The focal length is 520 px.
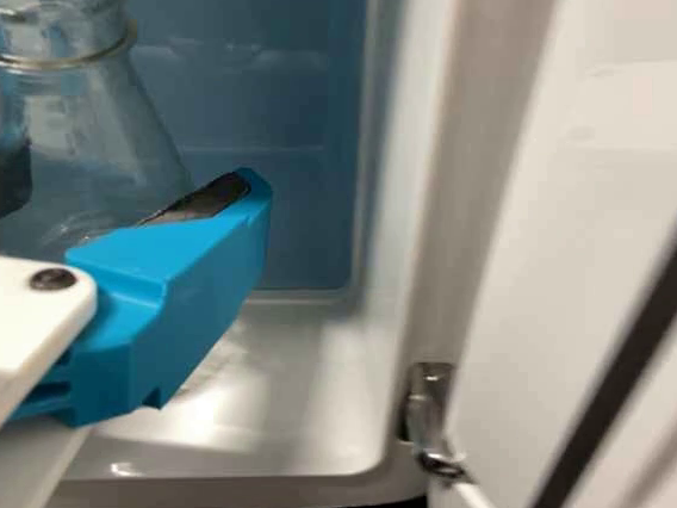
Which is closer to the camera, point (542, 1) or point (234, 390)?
point (542, 1)

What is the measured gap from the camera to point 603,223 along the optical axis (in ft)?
0.259

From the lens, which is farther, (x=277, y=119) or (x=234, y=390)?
(x=277, y=119)

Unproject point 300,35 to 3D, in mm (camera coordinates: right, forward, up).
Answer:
(-20, 281, 119)

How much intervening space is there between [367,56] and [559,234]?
0.324 ft

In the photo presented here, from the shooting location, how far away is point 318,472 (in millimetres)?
162

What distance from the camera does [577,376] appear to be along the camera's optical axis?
91 mm

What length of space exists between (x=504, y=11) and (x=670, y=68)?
0.028 metres

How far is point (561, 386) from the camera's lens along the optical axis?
9.5 cm

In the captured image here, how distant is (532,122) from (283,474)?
0.415 ft

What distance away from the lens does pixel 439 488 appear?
0.477 ft

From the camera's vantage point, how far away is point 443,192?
0.339ft

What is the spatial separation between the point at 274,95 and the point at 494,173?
0.226 metres

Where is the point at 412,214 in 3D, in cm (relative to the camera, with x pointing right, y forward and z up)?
(1.6, 11.4, 0.9)

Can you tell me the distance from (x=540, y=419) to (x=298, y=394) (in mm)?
100

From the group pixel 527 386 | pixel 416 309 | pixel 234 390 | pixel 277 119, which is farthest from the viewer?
pixel 277 119

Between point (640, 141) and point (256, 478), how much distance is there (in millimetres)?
140

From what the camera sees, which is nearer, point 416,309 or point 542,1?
point 542,1

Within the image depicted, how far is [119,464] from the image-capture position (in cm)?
16.1

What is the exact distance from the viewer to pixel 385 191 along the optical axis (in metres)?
0.148

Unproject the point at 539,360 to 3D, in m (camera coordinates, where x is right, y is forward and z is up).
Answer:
(0.037, 0.098, -0.020)

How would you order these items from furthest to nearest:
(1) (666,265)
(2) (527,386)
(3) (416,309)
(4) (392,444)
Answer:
(4) (392,444), (3) (416,309), (2) (527,386), (1) (666,265)

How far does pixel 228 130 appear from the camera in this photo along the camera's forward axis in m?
0.310
